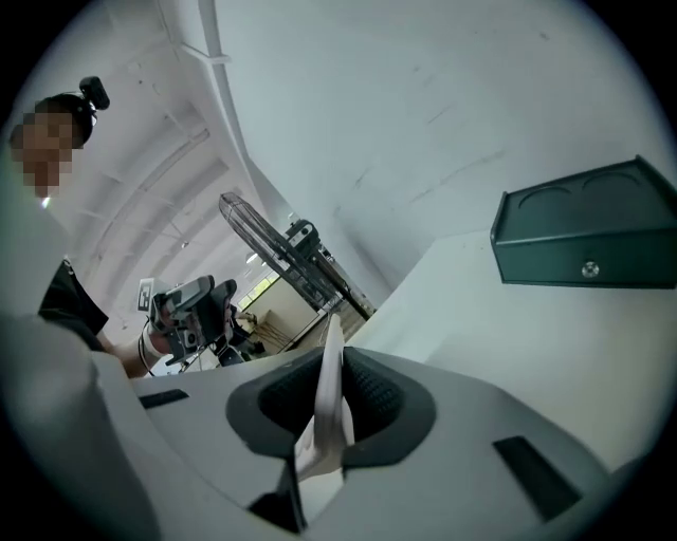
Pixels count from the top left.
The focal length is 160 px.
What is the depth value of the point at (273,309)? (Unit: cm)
The camera is 264.9 cm from the point at (273,309).

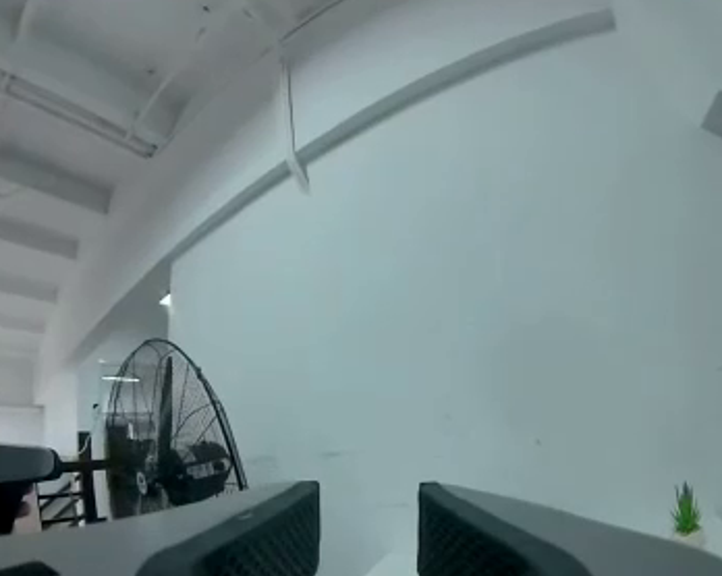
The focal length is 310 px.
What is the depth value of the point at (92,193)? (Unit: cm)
The camera is 314.6 cm from the point at (92,193).

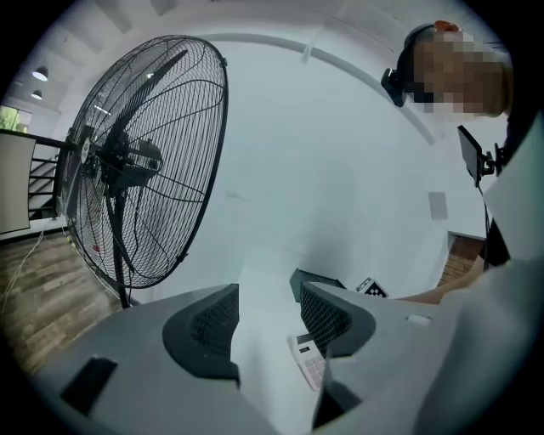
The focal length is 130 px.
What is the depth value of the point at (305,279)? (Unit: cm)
The camera is 50.7 cm from the point at (305,279).

